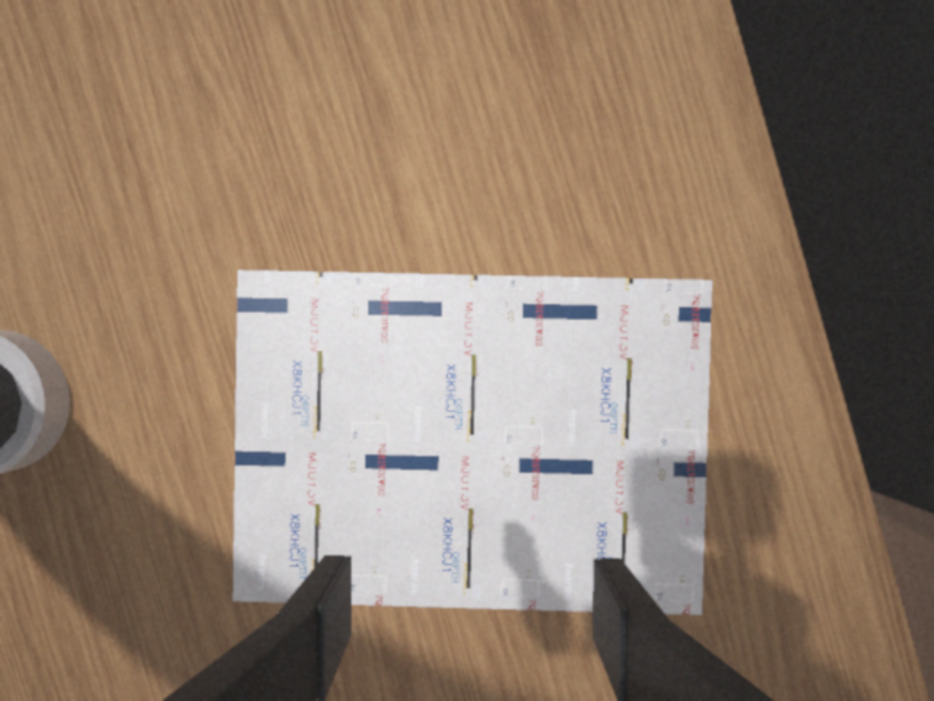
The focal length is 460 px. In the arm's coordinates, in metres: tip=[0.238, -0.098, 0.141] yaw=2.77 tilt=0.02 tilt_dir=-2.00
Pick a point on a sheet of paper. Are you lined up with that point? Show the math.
Sheet of paper: pixel (470, 435)
Going straight down, the gripper lands at: (472, 453)
Gap right in the picture ≈ -0.001 m
Gap up in the picture ≈ 0.010 m
Picture right, in the arm's axes = (cos(yaw), sin(yaw)) = (cos(2.77), sin(2.77)) = (-0.932, 0.363)
Picture up, in the arm's axes = (-sin(yaw), cos(yaw)) = (-0.363, -0.932)
Move = gap right × picture right + gap up × picture up = -0.001 × (-0.932, 0.363) + 0.010 × (-0.363, -0.932) = (-0.003, -0.010) m
Target = tip + move = (0.238, -0.098) + (-0.003, -0.010) = (0.235, -0.108) m
Length of the move = √((-0.003)² + (-0.010)²) = 0.010 m
Lined up (within 0.02 m)? 0.010 < 0.02, so yes
